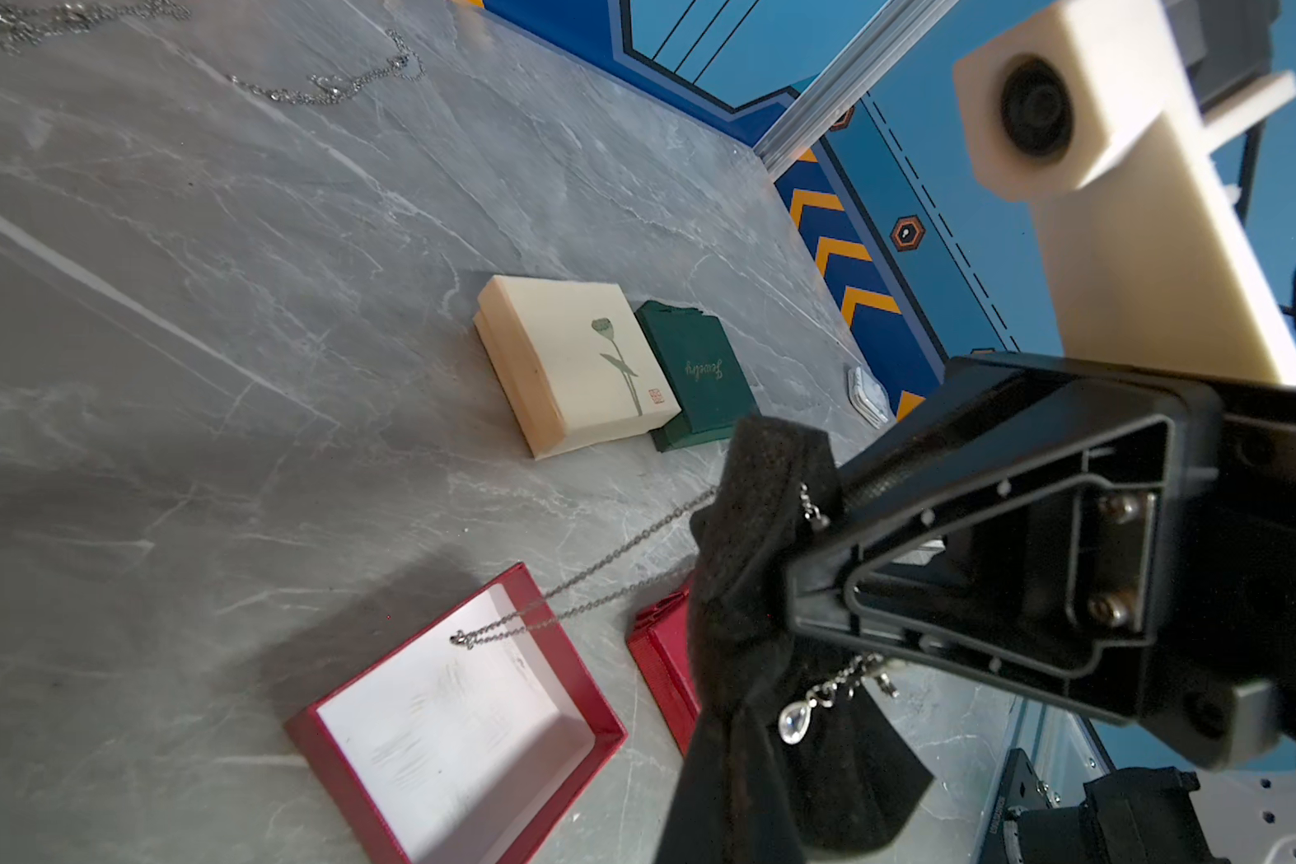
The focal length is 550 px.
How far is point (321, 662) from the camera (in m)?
0.19
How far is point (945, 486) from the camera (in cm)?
11.0
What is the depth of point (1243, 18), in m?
0.10
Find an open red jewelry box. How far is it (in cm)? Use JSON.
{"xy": [358, 794], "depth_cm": 16.8}
